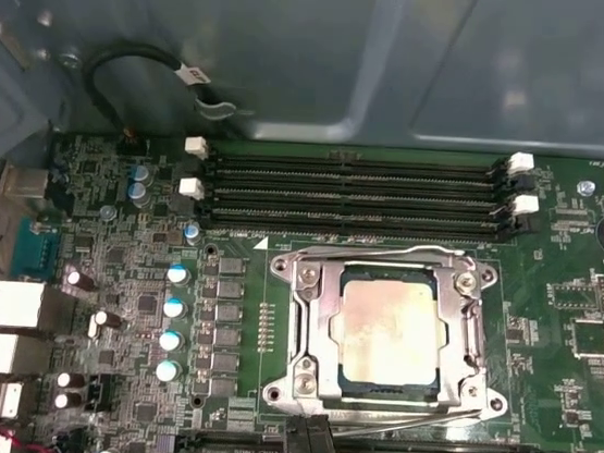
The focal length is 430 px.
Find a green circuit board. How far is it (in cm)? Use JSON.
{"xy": [127, 273], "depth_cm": 19.4}
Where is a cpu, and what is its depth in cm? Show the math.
Location: (386, 329)
Opposite edges: (330, 332), (441, 332)
Span in the image = 441 − 330 = 111 px
Real span ≈ 4.7 cm
Depth = focal length × real span ÷ span in the image = 430 × 4.7 ÷ 111 = 18.2 cm
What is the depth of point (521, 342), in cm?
18.8
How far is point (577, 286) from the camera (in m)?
0.20
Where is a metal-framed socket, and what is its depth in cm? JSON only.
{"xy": [309, 327], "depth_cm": 18.4}
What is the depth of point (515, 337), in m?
0.19
